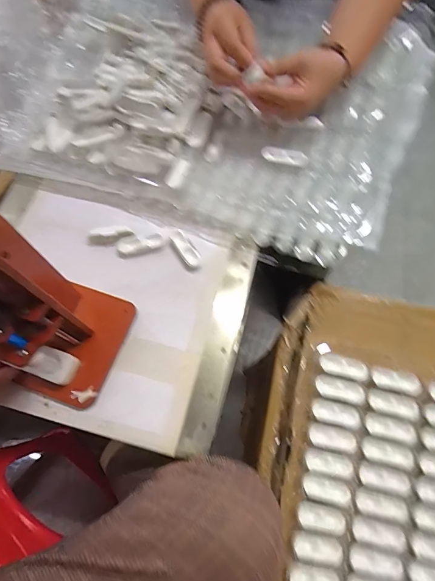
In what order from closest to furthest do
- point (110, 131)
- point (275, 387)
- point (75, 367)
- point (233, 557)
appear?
point (233, 557), point (75, 367), point (275, 387), point (110, 131)

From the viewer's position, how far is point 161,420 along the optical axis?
1.348 ft

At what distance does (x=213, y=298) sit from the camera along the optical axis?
0.465 meters

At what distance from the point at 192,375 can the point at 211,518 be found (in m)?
0.159

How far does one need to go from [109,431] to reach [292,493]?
9.34 inches

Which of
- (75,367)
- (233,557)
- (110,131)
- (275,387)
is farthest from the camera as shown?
(110,131)

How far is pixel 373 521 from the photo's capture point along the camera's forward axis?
0.437 meters

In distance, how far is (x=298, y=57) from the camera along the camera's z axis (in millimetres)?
438

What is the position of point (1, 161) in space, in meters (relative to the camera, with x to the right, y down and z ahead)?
(-0.333, -0.198, 0.529)

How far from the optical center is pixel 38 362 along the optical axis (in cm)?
36.2

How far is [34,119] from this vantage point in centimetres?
52.4

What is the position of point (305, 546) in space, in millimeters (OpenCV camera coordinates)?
(104, 303, 410)

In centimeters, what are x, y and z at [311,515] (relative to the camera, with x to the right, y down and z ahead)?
(11.5, 27.6, 42.3)

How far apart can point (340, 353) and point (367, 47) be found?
1.493 ft

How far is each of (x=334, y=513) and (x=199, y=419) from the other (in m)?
0.209

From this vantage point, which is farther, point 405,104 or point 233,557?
point 405,104

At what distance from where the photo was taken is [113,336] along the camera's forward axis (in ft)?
1.481

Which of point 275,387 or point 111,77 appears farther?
point 111,77

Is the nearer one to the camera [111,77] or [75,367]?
[75,367]

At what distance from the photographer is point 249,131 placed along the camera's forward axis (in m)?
0.536

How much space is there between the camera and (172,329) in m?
0.458

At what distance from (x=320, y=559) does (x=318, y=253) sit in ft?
1.242

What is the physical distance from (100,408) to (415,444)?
0.406m
